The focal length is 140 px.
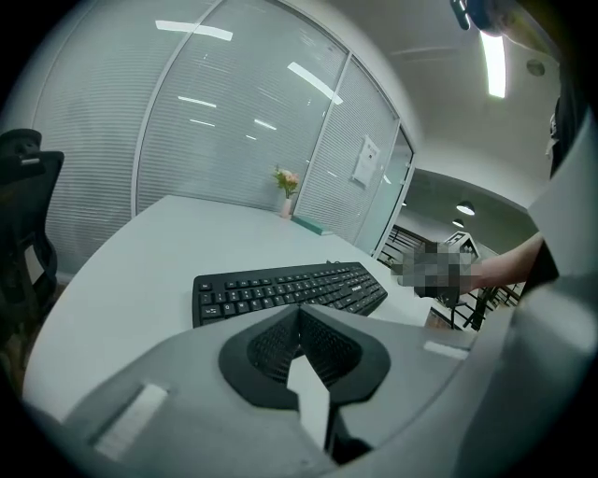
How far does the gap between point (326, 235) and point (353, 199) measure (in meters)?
0.883

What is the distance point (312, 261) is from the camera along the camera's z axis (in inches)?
18.88

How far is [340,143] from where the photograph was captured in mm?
1107

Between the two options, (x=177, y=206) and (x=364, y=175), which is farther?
(x=364, y=175)

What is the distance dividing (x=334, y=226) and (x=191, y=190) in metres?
1.324

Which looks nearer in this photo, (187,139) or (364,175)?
(187,139)

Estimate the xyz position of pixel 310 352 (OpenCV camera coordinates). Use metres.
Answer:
(0.009, 0.092, 0.094)

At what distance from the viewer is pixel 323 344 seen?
0.080m

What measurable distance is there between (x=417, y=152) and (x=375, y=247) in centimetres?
189.1

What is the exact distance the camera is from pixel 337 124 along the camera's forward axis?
1006 millimetres

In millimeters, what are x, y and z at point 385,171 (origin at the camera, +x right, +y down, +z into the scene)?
(1138, -884, 1605)

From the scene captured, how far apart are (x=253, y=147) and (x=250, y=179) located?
207 millimetres

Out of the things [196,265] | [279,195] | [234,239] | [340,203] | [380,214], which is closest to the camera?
[196,265]

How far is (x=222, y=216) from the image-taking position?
59.9 centimetres

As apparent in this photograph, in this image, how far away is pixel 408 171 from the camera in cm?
192.8

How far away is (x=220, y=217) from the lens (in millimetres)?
571

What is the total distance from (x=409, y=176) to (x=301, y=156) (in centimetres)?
217.3

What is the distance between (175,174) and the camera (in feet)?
1.990

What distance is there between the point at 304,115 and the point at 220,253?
1102mm

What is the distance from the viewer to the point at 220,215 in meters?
0.599

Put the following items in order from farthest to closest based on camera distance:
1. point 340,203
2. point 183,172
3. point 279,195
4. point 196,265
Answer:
point 340,203, point 279,195, point 183,172, point 196,265

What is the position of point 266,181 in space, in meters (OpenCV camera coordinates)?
(-0.229, -0.391, 0.929)

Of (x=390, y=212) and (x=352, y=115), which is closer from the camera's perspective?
(x=352, y=115)
